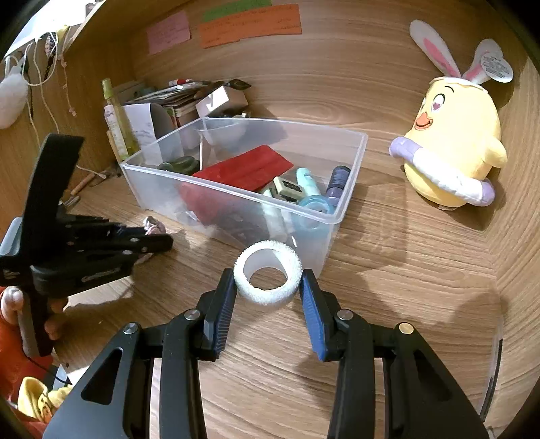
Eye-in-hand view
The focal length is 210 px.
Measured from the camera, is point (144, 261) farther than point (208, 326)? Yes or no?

yes

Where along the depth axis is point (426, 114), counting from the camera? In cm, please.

Around 17.1 cm.

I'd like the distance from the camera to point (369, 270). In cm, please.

Looks like 16.6 cm.

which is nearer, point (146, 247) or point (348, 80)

Closer: point (146, 247)

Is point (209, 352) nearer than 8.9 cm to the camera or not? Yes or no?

yes

